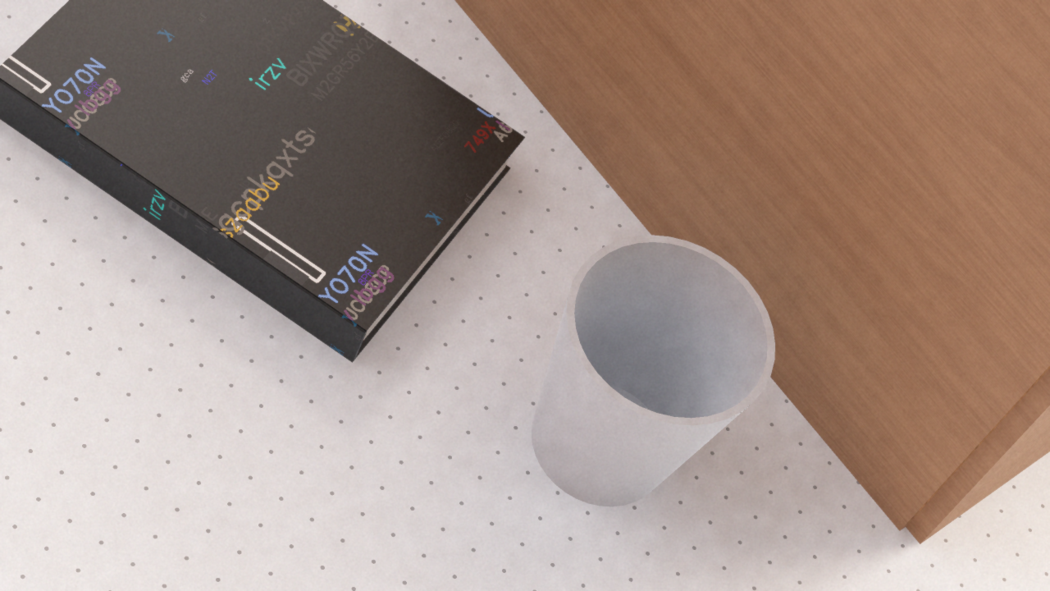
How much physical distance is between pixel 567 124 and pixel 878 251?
17.4 cm

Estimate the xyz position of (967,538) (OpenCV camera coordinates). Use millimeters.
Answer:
(177, 97, 964)

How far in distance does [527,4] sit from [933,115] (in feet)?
0.724

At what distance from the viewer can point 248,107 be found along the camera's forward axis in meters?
0.949

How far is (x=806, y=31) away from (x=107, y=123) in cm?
27.0

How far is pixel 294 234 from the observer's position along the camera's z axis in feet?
3.033

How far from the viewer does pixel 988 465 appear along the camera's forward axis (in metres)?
0.903

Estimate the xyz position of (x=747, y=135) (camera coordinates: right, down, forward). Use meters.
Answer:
(0.085, -0.061, 0.922)

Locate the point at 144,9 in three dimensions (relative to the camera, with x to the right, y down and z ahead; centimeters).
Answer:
(-15.2, -11.4, 96.1)

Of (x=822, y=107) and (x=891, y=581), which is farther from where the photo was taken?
(x=891, y=581)

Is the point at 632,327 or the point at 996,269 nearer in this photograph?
the point at 996,269

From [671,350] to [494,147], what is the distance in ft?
0.379

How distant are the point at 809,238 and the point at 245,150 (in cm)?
22.1

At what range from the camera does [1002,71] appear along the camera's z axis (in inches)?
31.61

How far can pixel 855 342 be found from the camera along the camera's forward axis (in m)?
0.926

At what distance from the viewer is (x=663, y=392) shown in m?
0.940

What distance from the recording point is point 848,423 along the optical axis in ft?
3.125

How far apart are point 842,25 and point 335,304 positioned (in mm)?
218

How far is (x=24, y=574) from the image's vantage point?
84.8cm

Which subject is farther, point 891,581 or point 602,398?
point 891,581

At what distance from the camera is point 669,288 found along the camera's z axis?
0.906 meters
